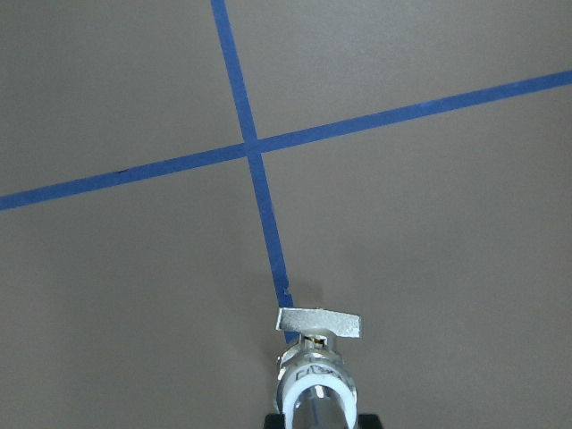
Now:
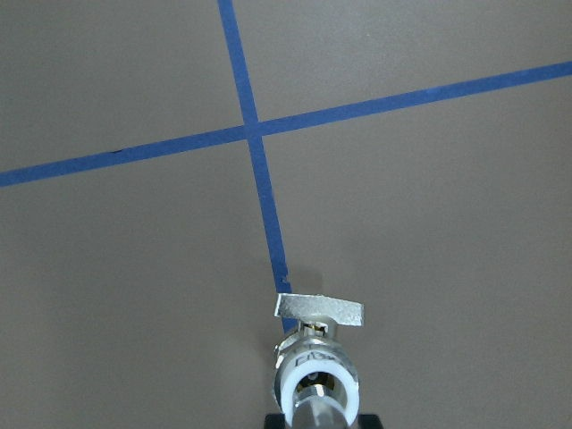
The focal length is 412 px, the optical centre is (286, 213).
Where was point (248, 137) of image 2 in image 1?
[248, 154]
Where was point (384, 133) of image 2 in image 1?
[380, 148]
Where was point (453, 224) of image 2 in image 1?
[448, 235]
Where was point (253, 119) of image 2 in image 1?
[252, 136]
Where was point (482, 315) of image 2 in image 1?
[477, 323]
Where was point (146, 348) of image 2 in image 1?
[154, 360]
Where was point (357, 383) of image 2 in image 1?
[354, 396]
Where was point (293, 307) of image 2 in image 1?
[294, 321]
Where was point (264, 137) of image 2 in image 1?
[263, 154]
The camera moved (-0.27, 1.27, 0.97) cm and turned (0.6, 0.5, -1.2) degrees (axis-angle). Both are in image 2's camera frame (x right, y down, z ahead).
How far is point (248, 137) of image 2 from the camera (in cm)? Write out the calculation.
In image 1: (248, 154)
Lens distortion: small
Without the rotation = (248, 154) rotated by (-0.6, -0.5, 1.2) degrees = (246, 158)
Parallax in y = 158 − 137 = 21 px
Pixels from centre = 158 − 213 = -55 px
Depth = (focal length × move down − pixels from centre × move ahead) ÷ parallax = (412 × 1.27 − (-55) × 0.97) ÷ 21 = (523.24 − (-53.35)) ÷ 21 = 576.59 ÷ 21 = 27.5 cm
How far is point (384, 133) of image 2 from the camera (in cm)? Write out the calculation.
In image 1: (380, 148)
Lens distortion: small
Without the rotation = (380, 148) rotated by (-0.6, -0.5, 1.2) degrees = (377, 154)
Parallax in y = 154 − 133 = 21 px
Pixels from centre = 154 − 213 = -59 px
Depth = (focal length × move down − pixels from centre × move ahead) ÷ parallax = (412 × 1.27 − (-59) × 0.97) ÷ 21 = (523.24 − (-57.23)) ÷ 21 = 580.47 ÷ 21 = 27.6 cm
